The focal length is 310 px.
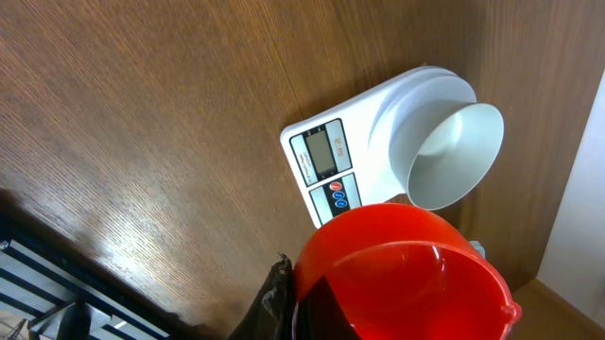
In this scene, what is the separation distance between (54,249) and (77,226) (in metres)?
0.030

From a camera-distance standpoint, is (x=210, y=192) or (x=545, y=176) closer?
(x=210, y=192)

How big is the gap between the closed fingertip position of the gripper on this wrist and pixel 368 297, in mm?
37

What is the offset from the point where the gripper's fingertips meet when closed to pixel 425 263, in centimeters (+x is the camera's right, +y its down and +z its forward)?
(4.6, 0.0, 1.7)

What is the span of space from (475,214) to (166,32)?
561 millimetres

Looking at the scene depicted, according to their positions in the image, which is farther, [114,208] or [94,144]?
[114,208]

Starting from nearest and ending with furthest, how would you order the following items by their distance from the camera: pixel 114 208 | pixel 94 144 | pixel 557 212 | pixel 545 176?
pixel 94 144, pixel 114 208, pixel 545 176, pixel 557 212

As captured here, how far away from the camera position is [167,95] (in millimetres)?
250

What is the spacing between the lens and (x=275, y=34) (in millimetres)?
259

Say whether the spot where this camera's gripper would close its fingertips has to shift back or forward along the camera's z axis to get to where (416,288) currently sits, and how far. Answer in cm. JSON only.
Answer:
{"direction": "forward", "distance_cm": 2.0}

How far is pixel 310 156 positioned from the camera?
318mm

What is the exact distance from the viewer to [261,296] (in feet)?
0.231

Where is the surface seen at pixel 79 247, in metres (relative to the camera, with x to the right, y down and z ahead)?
(-0.212, 0.073, 0.288)

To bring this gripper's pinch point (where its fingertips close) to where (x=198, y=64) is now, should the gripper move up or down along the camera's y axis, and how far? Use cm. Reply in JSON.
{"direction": "up", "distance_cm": 11.9}

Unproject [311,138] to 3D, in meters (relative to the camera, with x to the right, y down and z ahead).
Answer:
(0.008, -0.032, 0.305)

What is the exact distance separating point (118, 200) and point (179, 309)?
0.588ft

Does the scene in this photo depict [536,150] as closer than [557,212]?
Yes

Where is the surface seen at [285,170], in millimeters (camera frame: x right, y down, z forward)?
(-20, 0, 335)

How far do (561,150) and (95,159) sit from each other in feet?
2.379

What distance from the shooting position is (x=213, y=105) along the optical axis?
0.269 m

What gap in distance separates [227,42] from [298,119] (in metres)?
0.099

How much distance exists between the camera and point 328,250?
83mm

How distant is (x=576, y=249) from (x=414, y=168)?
67.1cm

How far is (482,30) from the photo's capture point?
34.5 centimetres

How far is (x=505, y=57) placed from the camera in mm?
382

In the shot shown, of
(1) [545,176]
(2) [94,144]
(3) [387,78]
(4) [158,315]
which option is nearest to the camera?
(2) [94,144]

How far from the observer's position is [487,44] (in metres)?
0.358
